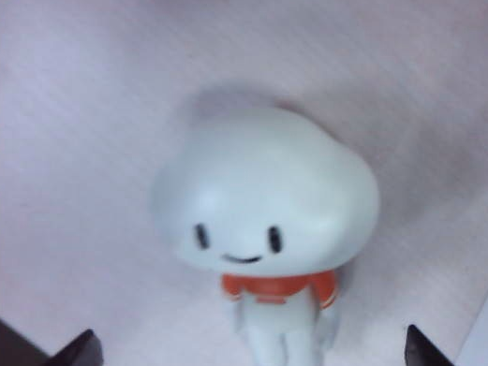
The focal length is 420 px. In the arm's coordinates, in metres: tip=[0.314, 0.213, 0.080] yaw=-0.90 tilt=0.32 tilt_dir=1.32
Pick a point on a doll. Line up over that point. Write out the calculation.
Doll: pixel (265, 197)
Spot straight below the gripper: (278, 282)
Gap right in the image ≈ 0.001 m
Gap up in the image ≈ 0.030 m
Image right, in the arm's axes = (cos(yaw), sin(yaw)) = (cos(-0.90), sin(-0.90)) = (0.622, -0.783)
Image up, in the arm's axes = (-sin(yaw), cos(yaw)) = (0.783, 0.622)
Move = gap right * image right + gap up * image up = 0.001 * (0.622, -0.783) + 0.030 * (0.783, 0.622) = (0.024, 0.018) m
New position = tip + move = (0.314, 0.213) + (0.024, 0.018) = (0.338, 0.231) m
Distance to move = sqrt(0.024^2 + 0.018^2) = 0.030 m
Lined up before moving (within 0.02 m)? 0.030 >= 0.02, so no
